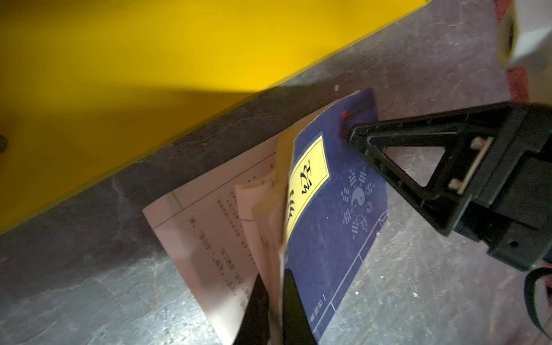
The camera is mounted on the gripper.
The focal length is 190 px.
In this picture, how far from the camera is the spot at (49, 103)? Answer in centimeters. Tell me briefly. Answer: Its depth is about 10.8 centimeters.
In this picture, how far from the camera is the spot at (350, 29)? Answer in centimeters. Tell me briefly. Answer: Its depth is about 20.9 centimeters.
In this picture, how far from the camera is the spot at (184, 105)? Answer in centimeters. Tell me briefly. Answer: Its depth is about 13.7 centimeters.
In this picture, how far from the camera is the spot at (312, 159)? Answer in centimeters. Tell me briefly. Answer: Its depth is about 13.4 centimeters.
